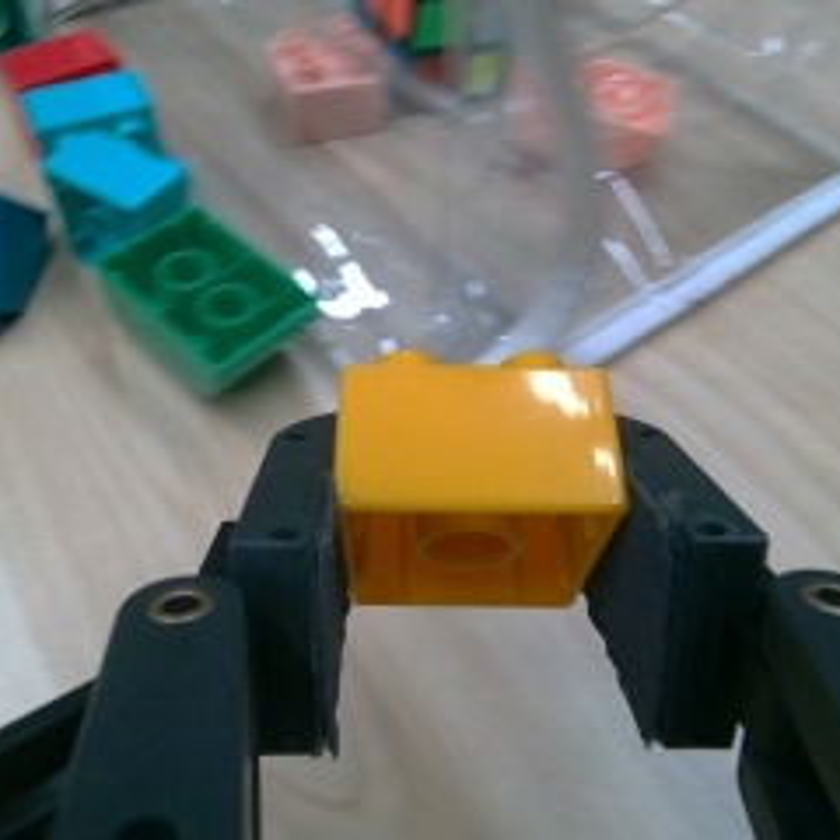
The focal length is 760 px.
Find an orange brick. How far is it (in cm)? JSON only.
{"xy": [477, 470], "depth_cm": 7.8}
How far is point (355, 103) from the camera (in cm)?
24.2
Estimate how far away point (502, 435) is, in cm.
8.0
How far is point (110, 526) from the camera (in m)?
0.17
